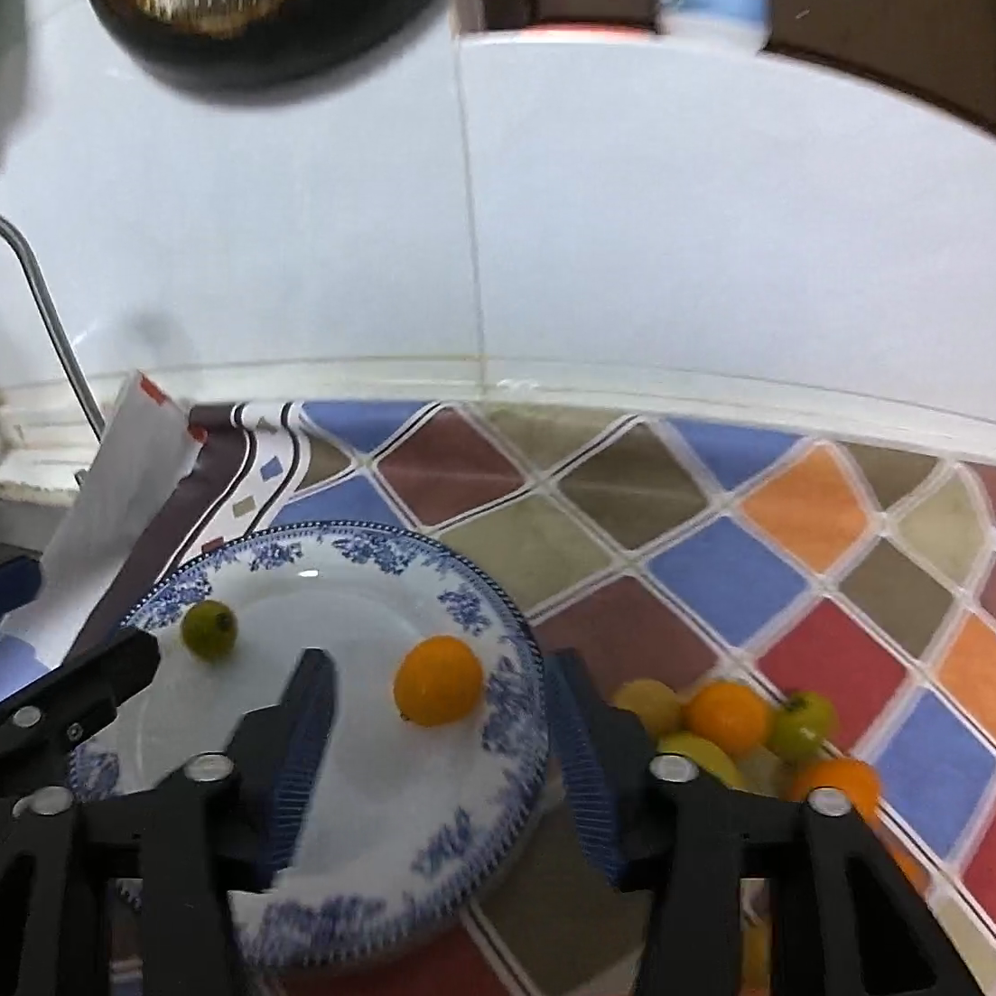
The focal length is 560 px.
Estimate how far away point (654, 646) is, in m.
0.234
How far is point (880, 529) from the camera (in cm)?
26.1
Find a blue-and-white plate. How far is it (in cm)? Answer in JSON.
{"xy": [414, 814], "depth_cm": 18.5}
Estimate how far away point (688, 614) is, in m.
0.245
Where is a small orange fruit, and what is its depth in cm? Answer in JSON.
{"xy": [439, 679], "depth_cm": 20.5}
